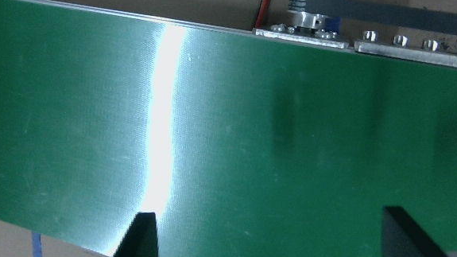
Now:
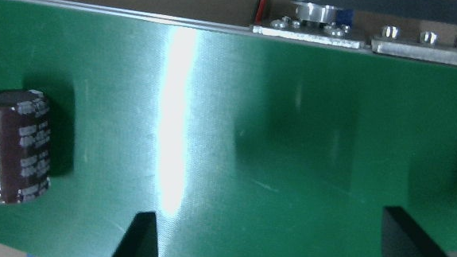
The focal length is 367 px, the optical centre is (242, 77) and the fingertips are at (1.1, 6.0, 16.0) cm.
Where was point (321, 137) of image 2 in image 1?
[310, 126]
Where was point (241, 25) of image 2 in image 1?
[244, 29]
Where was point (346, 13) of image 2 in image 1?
[333, 20]
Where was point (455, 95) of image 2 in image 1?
[423, 87]
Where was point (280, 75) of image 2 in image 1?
[277, 71]
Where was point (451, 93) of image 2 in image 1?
[419, 85]
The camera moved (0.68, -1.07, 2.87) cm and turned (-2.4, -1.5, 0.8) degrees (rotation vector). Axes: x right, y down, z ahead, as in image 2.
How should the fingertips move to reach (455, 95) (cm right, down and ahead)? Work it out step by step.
In image 1: (423, 87)
Lens distortion: small
With the camera's turn undone = (423, 87) rotated by (2.4, 1.5, -0.8) degrees = (435, 69)
Disparity in y = 69 - 95 = -26 px
Pixels from centre = 69 - 77 = -8 px
Depth = (focal length * move down - pixels from centre * move ahead) / disparity = (367 * (-1.07) - (-8) * 2.87) / (-26) = (-392.69 - (-22.96)) / (-26) = -369.73 / (-26) = 14.2 cm
Right of the camera = (x - centre x) * depth / focal length = (455 - 242) * 14.2 / 367 = 8.2 cm
Down from the camera = (y - centre y) * depth / focal length = (95 - 77) * 14.2 / 367 = 0.7 cm
From the fingertips = (right, down, depth) - fingertips = (8.2, 0.7, 14.2) - (1.1, 6.0, 16.0) = (7.1, -5.3, -1.8) cm
Would closing now pinch that exact spot? no
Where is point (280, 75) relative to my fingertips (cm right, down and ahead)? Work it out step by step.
In image 1: (277, 71)
Lens distortion: small
With the camera's turn undone = (277, 71) rotated by (2.4, 1.5, -0.8) degrees = (287, 55)
Disparity in y = 55 - 75 = -20 px
Pixels from centre = 55 - 77 = -22 px
Depth = (focal length * move down - pixels from centre * move ahead) / disparity = (367 * (-1.07) - (-22) * 2.87) / (-20) = (-392.69 - (-63.14)) / (-20) = -329.55 / (-20) = 16.5 cm
Right of the camera = (x - centre x) * depth / focal length = (280 - 242) * 16.5 / 367 = 1.7 cm
Down from the camera = (y - centre y) * depth / focal length = (75 - 77) * 16.5 / 367 = -0.1 cm
From the fingertips = (right, down, depth) - fingertips = (1.7, -0.1, 16.5) - (1.1, 6.0, 16.0) = (0.6, -6.1, 0.5) cm
Would closing now pinch that exact spot? no
